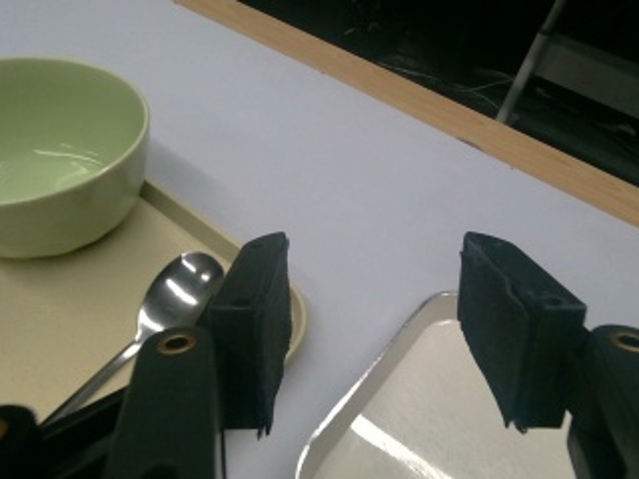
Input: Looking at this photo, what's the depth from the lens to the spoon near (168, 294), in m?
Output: Roughly 0.220 m from the viewpoint.
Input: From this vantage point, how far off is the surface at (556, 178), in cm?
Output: The camera is 39.5 cm from the surface at (556, 178).
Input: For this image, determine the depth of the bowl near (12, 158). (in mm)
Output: That's 270 mm.
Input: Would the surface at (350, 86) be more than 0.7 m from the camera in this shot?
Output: no
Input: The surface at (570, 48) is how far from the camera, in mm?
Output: Around 1380 mm.
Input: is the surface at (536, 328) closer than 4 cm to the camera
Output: no
